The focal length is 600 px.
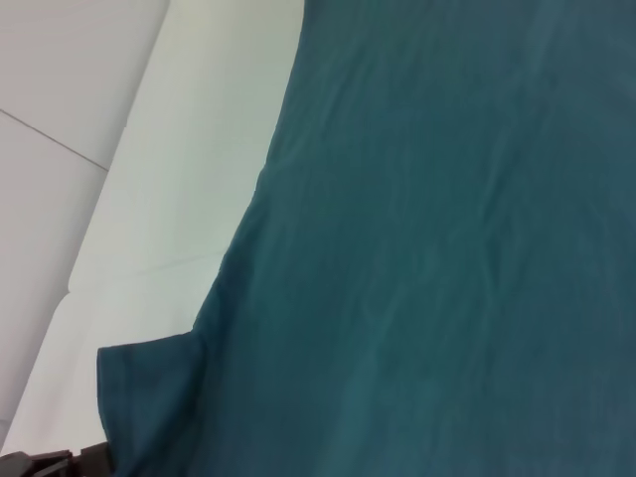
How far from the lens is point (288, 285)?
48.7 centimetres

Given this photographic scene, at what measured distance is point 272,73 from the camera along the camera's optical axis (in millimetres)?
672

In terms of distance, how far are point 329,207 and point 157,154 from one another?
38.8 cm

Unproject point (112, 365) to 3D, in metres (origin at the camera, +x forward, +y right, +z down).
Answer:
(0.479, -0.167, 0.098)

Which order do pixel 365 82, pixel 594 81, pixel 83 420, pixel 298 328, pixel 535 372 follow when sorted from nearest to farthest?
pixel 535 372
pixel 594 81
pixel 298 328
pixel 365 82
pixel 83 420

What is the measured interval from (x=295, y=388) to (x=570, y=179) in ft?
0.75

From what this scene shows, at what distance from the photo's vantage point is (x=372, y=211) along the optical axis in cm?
45.8

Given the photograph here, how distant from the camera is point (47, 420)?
0.69 meters

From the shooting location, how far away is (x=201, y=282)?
0.59 metres

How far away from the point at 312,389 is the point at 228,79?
45.8 centimetres

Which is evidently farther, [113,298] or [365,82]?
[113,298]

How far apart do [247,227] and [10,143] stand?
0.47m

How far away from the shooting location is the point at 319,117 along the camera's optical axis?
56.5 centimetres

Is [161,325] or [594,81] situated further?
[161,325]

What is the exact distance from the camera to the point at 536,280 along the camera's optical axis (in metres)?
0.34

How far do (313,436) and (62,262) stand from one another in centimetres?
58.0

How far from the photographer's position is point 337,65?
58.2 cm

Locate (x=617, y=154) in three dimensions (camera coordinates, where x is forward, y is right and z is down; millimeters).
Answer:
(338, 163, -48)

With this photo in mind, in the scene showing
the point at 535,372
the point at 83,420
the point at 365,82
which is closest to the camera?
the point at 535,372

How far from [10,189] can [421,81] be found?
0.60 meters

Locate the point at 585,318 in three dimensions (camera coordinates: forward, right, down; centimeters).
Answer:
(31.0, 13.3, 4.0)

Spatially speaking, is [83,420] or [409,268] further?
[83,420]

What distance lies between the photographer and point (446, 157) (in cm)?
42.8
